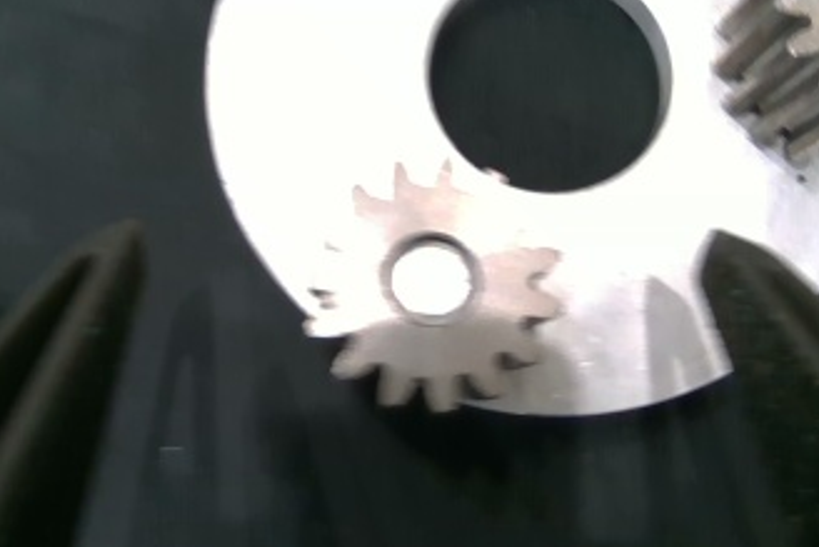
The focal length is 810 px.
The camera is 16.5 centimetres above the work surface.
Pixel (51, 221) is 0.0 centimetres above the work surface.
